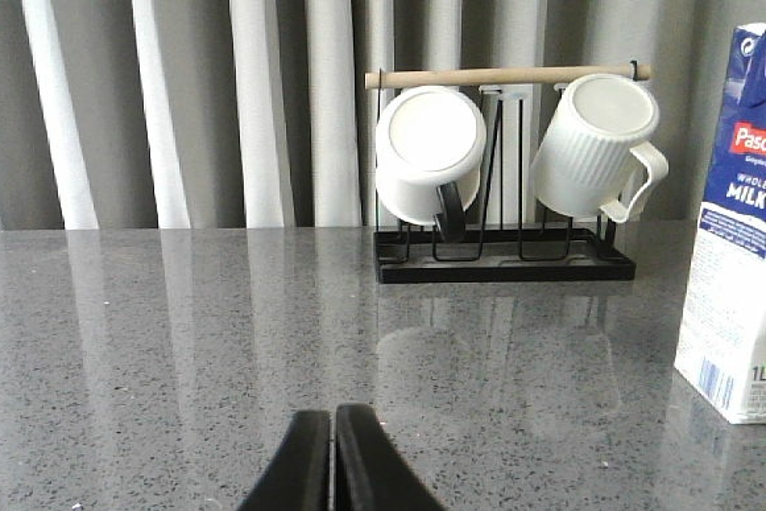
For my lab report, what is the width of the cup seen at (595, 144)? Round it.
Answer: 0.10 m
